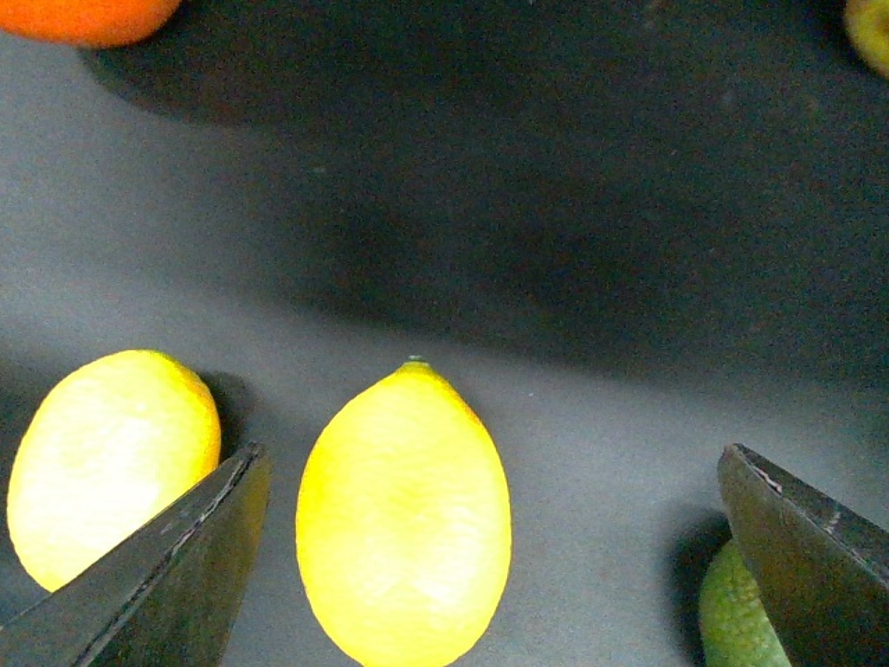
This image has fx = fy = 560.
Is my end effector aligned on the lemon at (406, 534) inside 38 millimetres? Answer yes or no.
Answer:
No
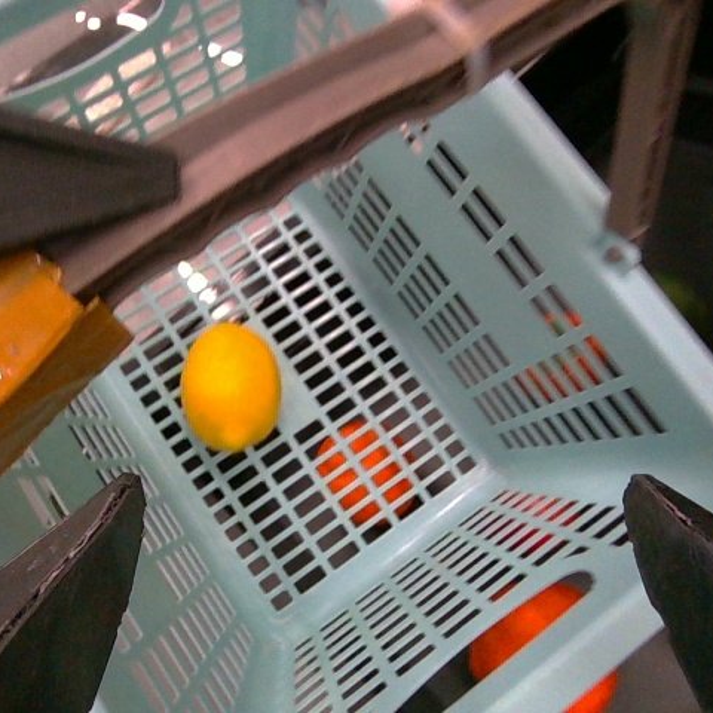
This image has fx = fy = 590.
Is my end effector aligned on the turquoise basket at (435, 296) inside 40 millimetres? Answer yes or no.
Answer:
No
